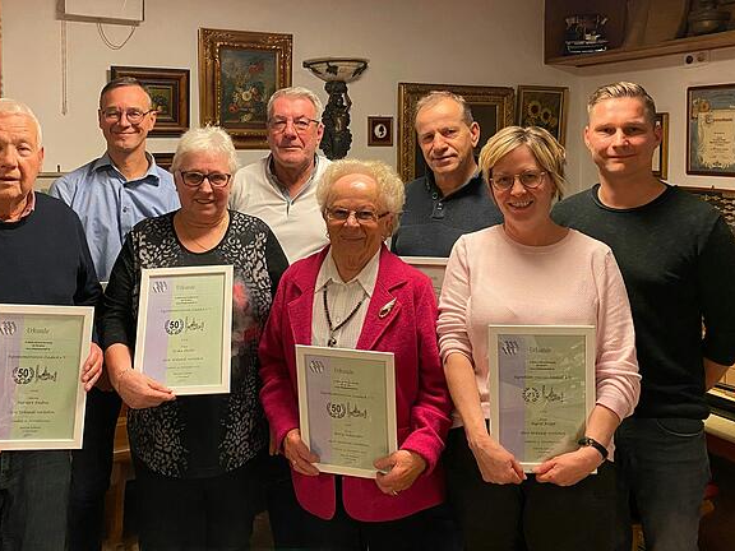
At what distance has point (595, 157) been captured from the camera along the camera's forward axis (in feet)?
6.99

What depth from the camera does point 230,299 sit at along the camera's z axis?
2010 mm

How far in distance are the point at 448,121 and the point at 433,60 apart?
2376 mm

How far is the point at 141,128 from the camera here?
262 cm

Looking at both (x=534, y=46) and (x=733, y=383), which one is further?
(x=534, y=46)

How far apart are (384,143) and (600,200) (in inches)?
103

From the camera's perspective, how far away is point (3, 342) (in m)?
1.82

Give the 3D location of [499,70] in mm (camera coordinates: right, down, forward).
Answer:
(753, -1171, 4971)

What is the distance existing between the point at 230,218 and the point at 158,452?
1.95ft

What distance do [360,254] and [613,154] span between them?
65 centimetres

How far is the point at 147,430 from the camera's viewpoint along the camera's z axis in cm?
207

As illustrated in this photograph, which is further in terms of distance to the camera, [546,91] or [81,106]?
[546,91]

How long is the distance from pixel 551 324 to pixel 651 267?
1.14ft

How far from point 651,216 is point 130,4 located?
2736 millimetres

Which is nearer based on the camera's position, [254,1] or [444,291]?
[444,291]

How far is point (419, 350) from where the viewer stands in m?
1.96

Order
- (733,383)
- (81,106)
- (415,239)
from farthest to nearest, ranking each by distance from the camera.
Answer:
(81,106) → (733,383) → (415,239)

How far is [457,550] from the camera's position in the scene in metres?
2.21

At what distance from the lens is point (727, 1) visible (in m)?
4.12

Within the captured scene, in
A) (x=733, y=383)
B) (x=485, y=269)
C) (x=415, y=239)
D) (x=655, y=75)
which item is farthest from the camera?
(x=655, y=75)

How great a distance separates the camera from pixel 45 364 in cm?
188

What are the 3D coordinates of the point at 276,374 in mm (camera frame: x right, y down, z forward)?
(-217, 235, 2043)

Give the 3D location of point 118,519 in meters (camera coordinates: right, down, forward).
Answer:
(-1.00, 0.98, 3.41)
